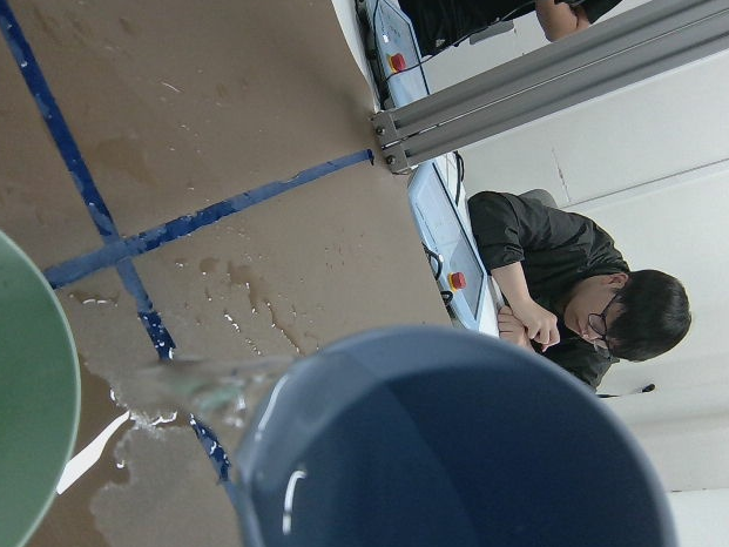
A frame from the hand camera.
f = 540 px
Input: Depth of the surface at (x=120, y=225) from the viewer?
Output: 0.264 m
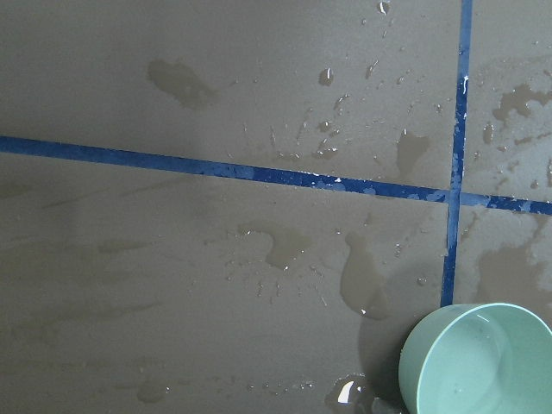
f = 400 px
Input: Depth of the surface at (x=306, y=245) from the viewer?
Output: 0.290 m
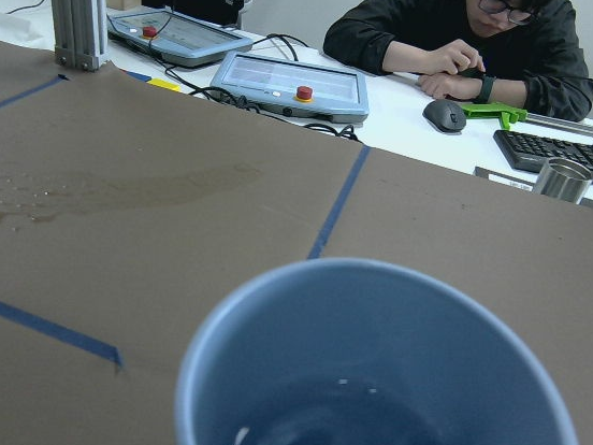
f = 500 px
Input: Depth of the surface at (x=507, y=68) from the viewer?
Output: 1.175 m
